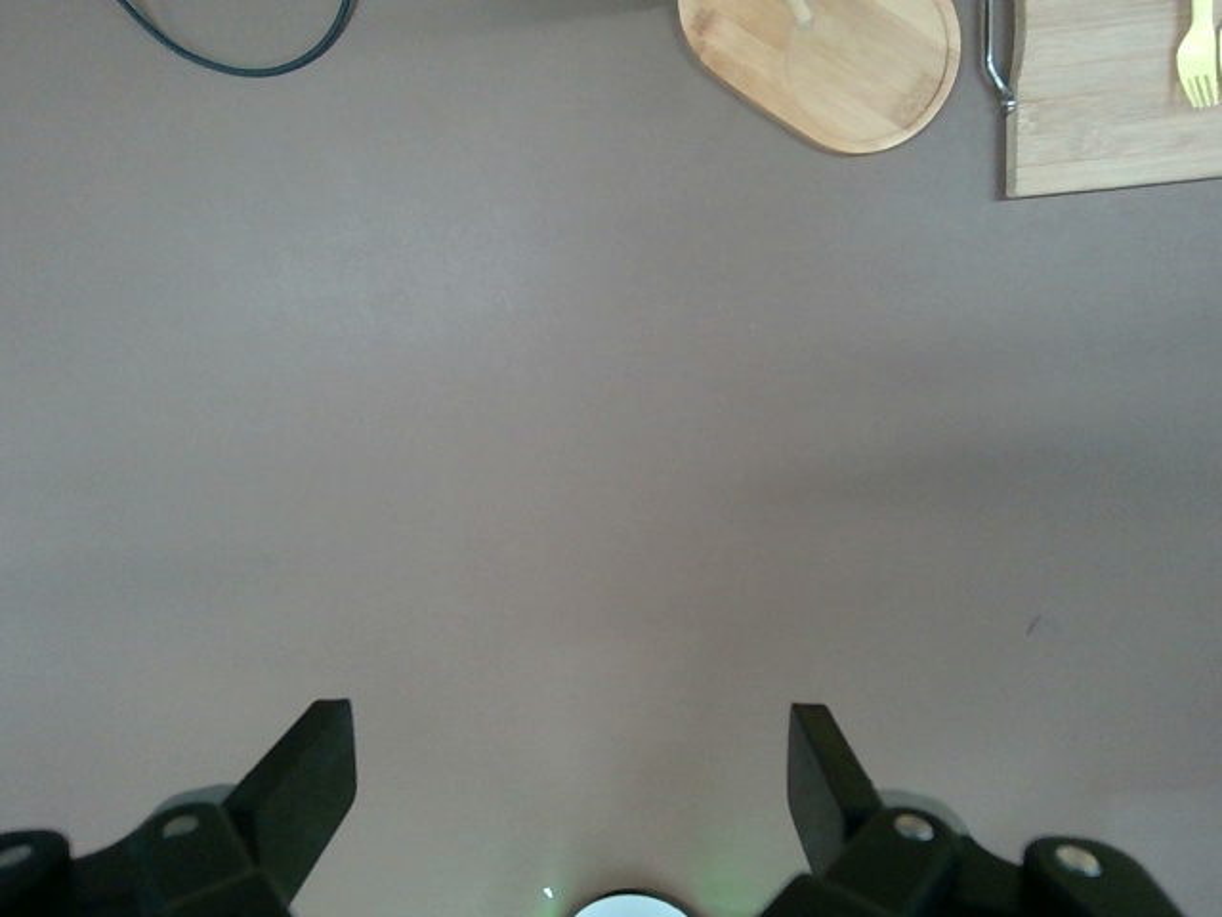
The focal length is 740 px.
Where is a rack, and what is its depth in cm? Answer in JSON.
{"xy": [841, 77], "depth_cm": 54.9}
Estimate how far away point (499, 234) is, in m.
0.592
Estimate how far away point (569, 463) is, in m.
0.630
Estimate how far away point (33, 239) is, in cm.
60.8
